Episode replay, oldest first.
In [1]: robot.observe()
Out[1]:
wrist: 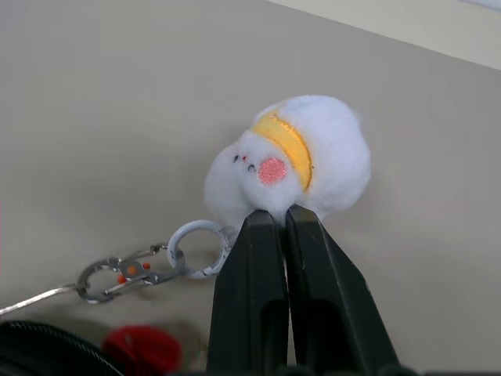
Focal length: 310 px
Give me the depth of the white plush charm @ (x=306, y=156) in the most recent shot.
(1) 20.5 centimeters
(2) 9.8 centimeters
(2)
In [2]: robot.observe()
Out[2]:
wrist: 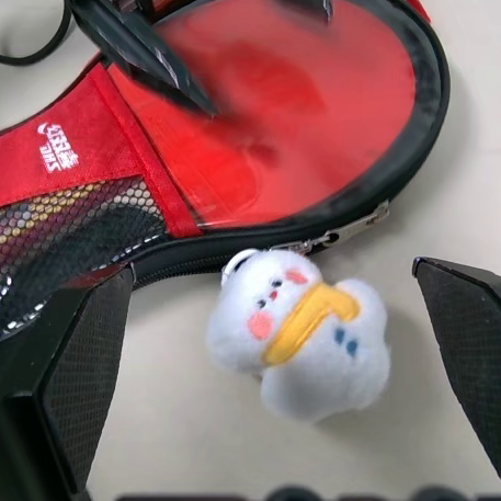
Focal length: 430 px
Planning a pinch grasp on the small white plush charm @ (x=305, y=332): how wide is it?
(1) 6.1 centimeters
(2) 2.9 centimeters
(1)
